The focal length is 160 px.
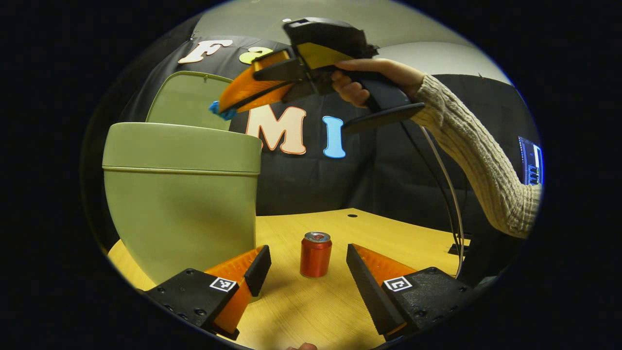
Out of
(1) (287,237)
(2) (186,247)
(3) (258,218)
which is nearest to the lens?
(2) (186,247)

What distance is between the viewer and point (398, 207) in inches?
31.97

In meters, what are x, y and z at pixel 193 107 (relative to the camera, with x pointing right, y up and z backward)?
(-0.225, 0.160, -0.208)

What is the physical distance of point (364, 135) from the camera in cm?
93.2

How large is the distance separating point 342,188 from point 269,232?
0.56 m

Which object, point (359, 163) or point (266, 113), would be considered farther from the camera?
point (359, 163)

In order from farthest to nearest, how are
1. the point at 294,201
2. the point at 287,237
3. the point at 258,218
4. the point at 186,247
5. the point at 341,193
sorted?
the point at 341,193 > the point at 294,201 > the point at 258,218 > the point at 287,237 > the point at 186,247

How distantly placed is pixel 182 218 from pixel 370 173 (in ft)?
3.17

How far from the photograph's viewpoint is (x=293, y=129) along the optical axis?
734 mm

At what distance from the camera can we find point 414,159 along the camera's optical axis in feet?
2.55

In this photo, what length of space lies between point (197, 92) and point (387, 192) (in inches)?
39.36

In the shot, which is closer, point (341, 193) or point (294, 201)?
point (294, 201)

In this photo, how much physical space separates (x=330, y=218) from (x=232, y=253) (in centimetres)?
62.7

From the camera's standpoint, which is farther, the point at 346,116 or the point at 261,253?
the point at 346,116

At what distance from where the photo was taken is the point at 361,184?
0.95 m

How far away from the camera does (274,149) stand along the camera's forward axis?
0.70 metres

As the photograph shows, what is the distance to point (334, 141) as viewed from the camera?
859 millimetres

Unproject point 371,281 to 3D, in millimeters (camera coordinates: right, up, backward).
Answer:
(39, -72, -72)

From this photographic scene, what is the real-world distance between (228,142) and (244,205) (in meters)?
0.07

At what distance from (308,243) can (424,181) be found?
0.85m

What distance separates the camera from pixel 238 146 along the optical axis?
0.14 meters

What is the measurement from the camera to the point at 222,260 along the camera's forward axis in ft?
0.44

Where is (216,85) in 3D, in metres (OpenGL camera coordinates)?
(-0.193, 0.223, -0.224)
